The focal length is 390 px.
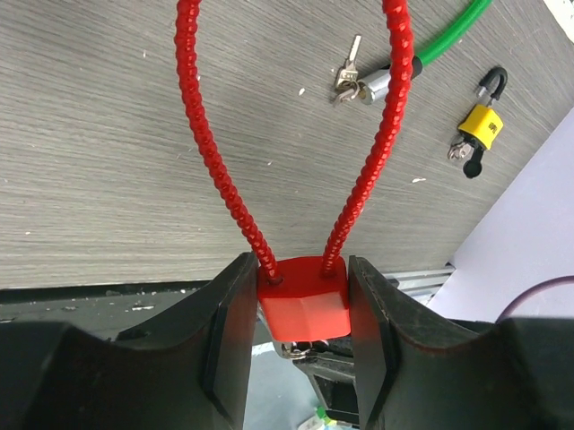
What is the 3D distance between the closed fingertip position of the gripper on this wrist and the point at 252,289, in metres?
0.029

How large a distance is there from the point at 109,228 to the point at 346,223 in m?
0.204

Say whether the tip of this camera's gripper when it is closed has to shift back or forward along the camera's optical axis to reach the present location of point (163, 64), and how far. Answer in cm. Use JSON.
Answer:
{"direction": "forward", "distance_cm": 7.5}

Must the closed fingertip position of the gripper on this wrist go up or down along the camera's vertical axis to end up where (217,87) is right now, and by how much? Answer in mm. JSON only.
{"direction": "up", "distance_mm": 100}

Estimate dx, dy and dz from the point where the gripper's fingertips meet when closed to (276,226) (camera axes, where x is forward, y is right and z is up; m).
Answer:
(0.221, -0.014, 0.008)

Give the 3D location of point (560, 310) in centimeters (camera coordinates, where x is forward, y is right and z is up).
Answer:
(61.3, 45.5, -15.9)

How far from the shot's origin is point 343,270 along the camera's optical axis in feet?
0.459

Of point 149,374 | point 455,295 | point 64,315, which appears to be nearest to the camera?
point 149,374

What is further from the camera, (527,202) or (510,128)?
(527,202)

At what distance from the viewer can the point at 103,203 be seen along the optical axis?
0.851ft

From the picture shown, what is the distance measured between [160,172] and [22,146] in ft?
0.257

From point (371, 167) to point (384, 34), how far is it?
8.76 inches

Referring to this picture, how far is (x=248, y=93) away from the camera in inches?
10.43

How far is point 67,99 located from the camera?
8.26 inches

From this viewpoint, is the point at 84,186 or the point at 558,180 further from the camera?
the point at 558,180

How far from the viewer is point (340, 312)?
0.139 meters

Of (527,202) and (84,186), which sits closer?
(84,186)

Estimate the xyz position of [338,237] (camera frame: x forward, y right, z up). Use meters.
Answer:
(0.130, 0.017, -0.008)

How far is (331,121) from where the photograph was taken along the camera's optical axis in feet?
1.057

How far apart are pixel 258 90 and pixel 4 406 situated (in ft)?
0.843

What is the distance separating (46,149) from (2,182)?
29mm

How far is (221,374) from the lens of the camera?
81 millimetres

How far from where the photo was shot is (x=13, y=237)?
0.242 m

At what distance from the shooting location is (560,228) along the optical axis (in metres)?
0.619

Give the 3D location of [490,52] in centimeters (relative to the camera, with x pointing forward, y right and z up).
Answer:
(38.0, 20.6, 16.5)

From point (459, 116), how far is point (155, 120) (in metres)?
0.332

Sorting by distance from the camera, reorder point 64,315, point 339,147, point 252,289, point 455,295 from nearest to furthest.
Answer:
point 252,289 < point 64,315 < point 339,147 < point 455,295
